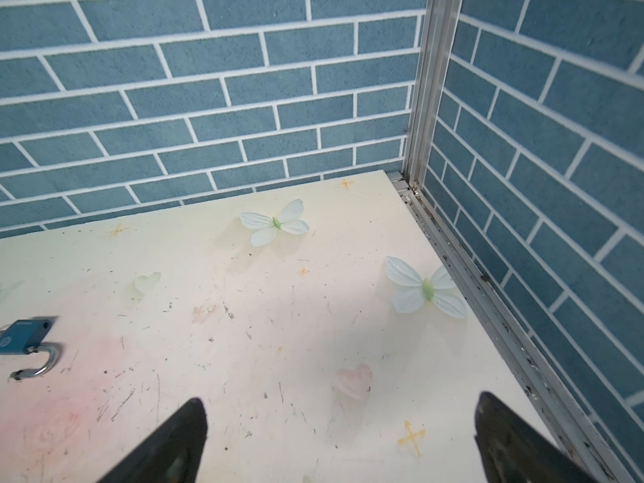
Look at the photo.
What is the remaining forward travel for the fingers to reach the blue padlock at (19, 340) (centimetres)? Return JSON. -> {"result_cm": 17.2}
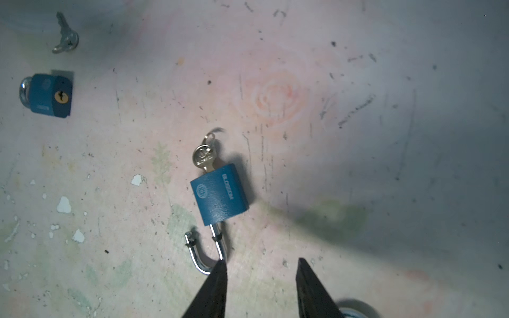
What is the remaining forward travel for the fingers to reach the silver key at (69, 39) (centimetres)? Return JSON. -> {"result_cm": 15.7}
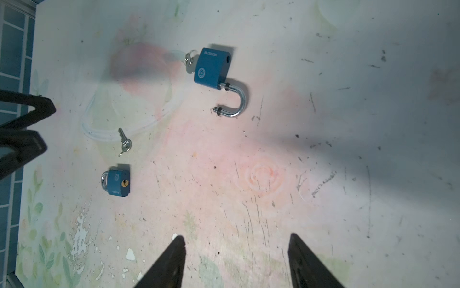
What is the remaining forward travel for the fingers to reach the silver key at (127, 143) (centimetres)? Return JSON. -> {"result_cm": 17.7}
